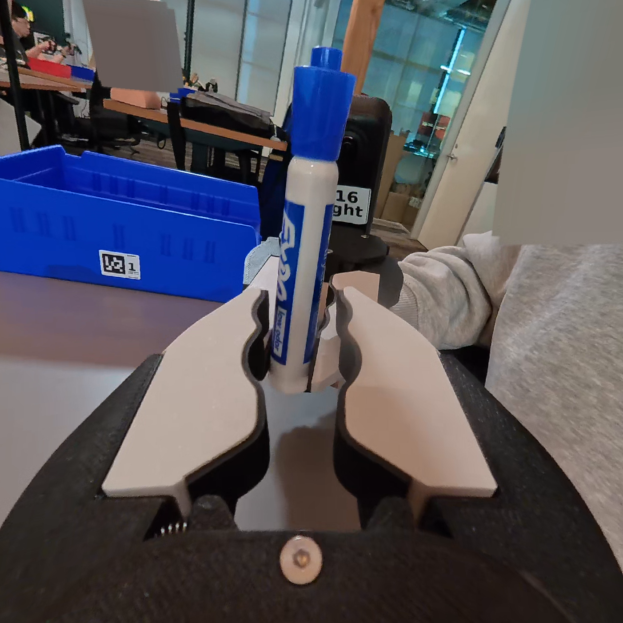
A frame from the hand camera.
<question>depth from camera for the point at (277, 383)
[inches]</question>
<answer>Around 6.0 inches</answer>
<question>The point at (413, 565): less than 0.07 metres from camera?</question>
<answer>Yes</answer>
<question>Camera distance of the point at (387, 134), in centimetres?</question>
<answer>Around 20.8 centimetres</answer>
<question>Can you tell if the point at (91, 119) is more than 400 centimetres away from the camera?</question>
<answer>No</answer>
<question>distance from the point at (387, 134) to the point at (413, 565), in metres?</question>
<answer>Around 0.211 metres</answer>
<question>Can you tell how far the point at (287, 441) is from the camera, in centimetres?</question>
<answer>Around 27.1 centimetres</answer>
